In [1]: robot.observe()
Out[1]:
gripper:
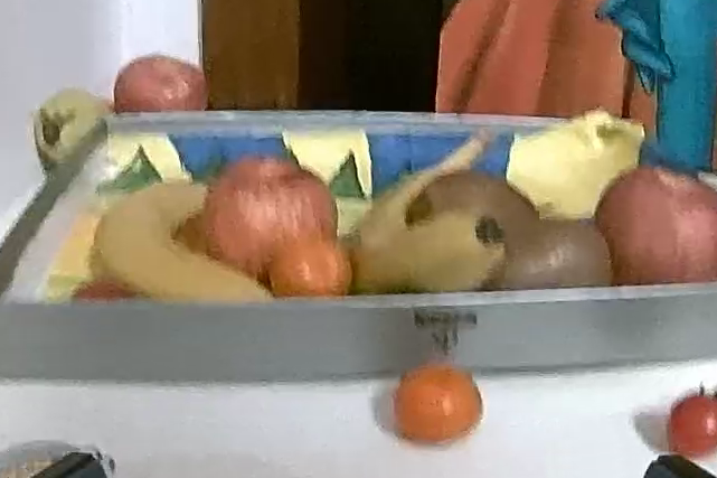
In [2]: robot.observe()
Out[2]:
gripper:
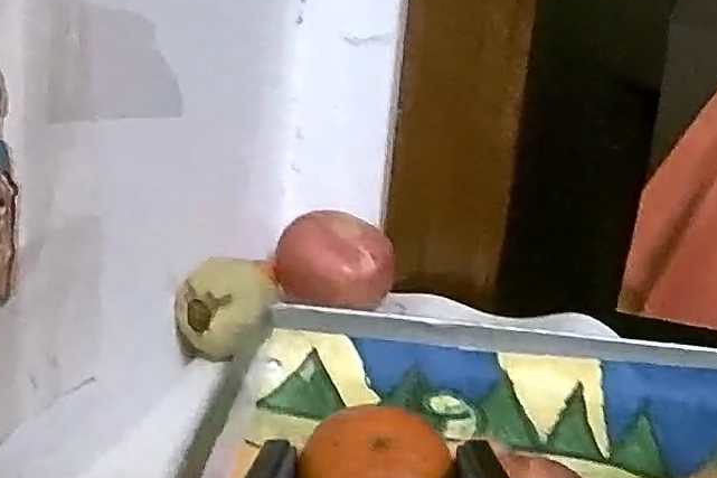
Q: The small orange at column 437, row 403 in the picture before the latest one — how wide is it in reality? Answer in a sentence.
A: The true width of the small orange at column 437, row 403 in the picture before the latest one is 33 millimeters.
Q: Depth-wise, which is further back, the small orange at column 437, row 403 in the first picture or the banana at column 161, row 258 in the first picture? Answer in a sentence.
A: Out of the small orange at column 437, row 403 in the first picture and the banana at column 161, row 258 in the first picture, the one further from the camera is the banana.
